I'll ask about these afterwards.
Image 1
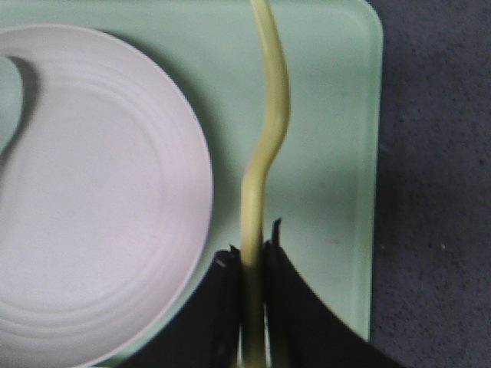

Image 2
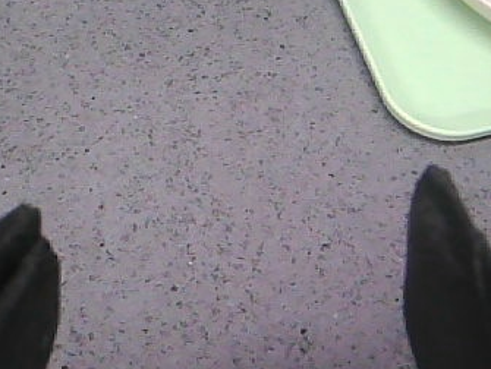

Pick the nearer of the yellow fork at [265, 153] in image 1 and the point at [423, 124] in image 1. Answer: the yellow fork at [265, 153] in image 1
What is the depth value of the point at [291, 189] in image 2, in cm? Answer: about 35 cm
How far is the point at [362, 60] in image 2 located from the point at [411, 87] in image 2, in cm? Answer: about 3 cm
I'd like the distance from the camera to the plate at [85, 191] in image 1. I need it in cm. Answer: about 26 cm
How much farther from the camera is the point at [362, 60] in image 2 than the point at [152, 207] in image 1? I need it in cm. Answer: 13 cm
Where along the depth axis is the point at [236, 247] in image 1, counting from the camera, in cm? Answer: about 25 cm
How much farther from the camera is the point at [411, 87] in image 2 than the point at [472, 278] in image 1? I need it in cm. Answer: 13 cm
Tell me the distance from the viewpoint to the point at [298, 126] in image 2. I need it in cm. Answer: about 37 cm
